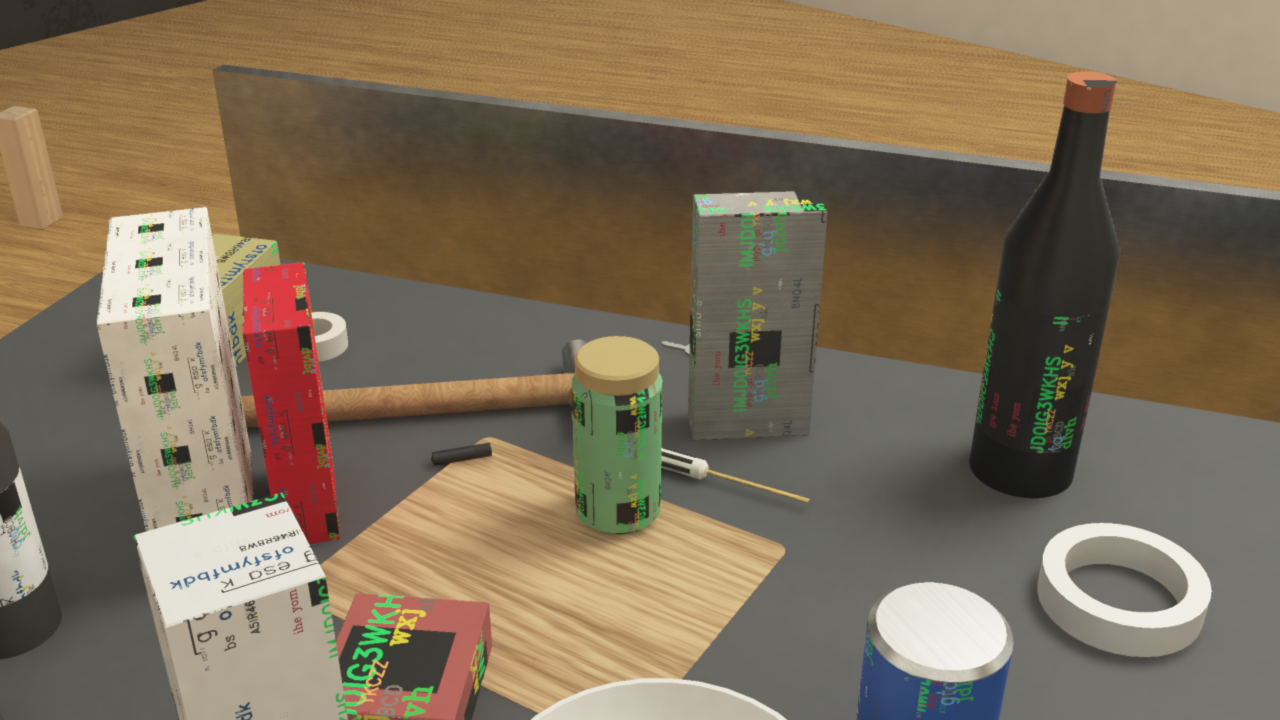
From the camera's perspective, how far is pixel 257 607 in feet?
1.908

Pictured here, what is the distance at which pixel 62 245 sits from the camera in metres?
2.876

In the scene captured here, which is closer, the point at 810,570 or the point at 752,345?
the point at 810,570

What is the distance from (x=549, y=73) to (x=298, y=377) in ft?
10.304

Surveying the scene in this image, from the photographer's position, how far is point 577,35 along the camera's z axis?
13.728ft

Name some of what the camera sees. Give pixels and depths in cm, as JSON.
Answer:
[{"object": "box", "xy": [173, 367], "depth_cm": 79.3}, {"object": "jar", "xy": [617, 434], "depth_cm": 87.0}]

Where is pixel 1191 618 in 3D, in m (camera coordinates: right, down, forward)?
(0.339, 0.159, 0.813)

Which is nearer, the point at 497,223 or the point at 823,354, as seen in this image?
the point at 823,354

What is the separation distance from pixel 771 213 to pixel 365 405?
13.81 inches

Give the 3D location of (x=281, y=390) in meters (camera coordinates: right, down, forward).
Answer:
(-0.229, 0.020, 0.846)

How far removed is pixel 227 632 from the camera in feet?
1.902

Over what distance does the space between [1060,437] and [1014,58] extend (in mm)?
3318

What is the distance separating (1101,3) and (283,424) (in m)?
3.502

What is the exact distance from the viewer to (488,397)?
1.040 metres

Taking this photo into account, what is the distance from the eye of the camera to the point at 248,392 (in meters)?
1.079

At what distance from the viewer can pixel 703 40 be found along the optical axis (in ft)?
13.590

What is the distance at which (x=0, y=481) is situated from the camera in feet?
2.517

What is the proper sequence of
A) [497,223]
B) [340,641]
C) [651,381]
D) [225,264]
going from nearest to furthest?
[340,641] < [651,381] < [225,264] < [497,223]
